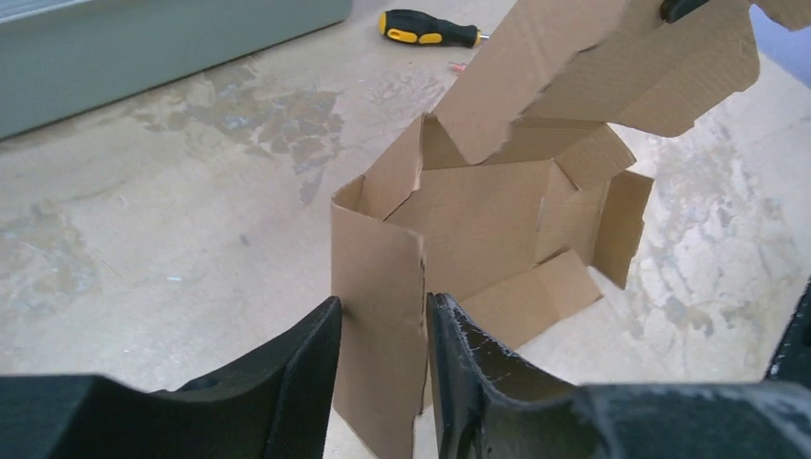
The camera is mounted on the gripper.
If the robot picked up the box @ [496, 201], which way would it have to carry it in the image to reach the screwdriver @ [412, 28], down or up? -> up
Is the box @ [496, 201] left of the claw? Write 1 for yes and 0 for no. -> 0
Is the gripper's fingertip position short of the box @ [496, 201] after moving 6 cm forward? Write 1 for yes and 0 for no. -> 1
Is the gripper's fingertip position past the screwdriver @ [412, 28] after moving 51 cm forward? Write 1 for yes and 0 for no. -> 1
